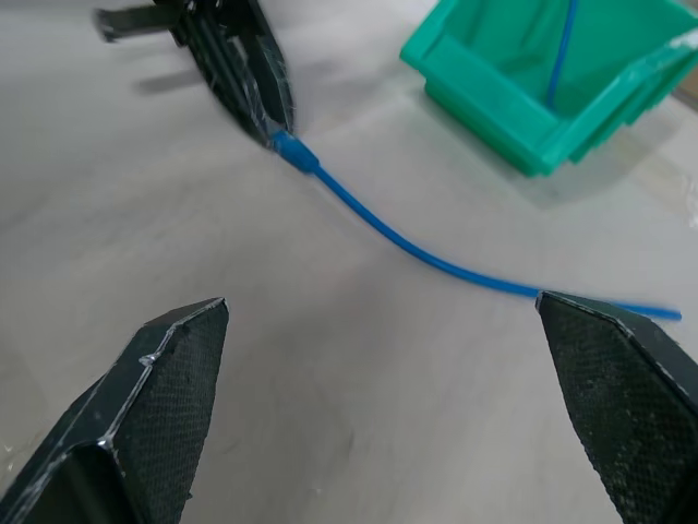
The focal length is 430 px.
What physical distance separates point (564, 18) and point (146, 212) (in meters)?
0.309

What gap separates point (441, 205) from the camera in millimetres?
216

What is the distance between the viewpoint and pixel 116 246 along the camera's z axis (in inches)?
6.42

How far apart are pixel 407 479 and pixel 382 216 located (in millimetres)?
112

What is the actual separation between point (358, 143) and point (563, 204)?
0.120 meters

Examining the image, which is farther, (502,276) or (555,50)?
(555,50)

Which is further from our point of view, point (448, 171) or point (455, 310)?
point (448, 171)

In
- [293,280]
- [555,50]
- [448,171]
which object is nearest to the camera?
[293,280]

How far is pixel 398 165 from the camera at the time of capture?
22.7 centimetres

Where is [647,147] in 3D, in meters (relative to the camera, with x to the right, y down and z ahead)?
(0.212, -0.080, 0.296)

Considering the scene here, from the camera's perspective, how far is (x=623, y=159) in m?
0.281

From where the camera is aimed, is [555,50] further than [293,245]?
Yes

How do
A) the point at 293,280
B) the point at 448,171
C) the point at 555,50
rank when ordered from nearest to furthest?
the point at 293,280 → the point at 448,171 → the point at 555,50

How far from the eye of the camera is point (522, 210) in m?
0.229

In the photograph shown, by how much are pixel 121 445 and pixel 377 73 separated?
0.266 meters

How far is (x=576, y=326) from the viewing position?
0.278 ft

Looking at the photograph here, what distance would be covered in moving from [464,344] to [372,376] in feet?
0.135

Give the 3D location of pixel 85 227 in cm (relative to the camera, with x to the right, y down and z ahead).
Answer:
(-9.9, -1.4, 16.4)

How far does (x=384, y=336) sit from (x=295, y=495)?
6.4 cm

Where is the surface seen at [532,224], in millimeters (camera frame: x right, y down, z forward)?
(99, -20, 224)

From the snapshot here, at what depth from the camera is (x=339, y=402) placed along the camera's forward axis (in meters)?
0.146

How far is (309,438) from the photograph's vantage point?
0.136 metres

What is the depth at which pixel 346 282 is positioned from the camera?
0.176 meters
